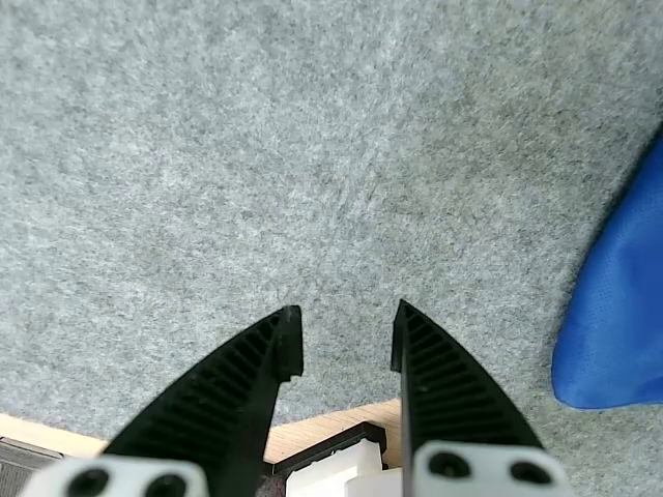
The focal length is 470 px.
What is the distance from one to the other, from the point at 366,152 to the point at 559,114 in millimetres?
72

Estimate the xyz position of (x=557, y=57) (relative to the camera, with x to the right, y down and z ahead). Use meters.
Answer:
(0.083, -0.065, 0.165)

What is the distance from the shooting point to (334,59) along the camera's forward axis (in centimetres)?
16.4

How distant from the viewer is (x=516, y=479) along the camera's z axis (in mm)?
72

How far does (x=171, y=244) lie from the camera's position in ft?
0.646

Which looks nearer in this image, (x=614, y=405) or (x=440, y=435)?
(x=440, y=435)

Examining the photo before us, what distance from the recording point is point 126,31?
0.523ft

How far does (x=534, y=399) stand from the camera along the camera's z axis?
239mm

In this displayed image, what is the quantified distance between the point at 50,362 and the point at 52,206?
8.4 centimetres

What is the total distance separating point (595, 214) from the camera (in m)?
0.193

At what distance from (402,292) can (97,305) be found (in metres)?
0.136

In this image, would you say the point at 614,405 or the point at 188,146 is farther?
the point at 614,405

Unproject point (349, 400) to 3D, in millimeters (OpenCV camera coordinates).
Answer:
(15, 77, 232)

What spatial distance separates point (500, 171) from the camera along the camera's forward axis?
0.184 m

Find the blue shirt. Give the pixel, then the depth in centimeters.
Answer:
[622, 312], 20.7 centimeters

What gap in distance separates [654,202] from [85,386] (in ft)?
0.864

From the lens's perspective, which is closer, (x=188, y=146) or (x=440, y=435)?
(x=440, y=435)

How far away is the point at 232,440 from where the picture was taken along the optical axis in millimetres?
85
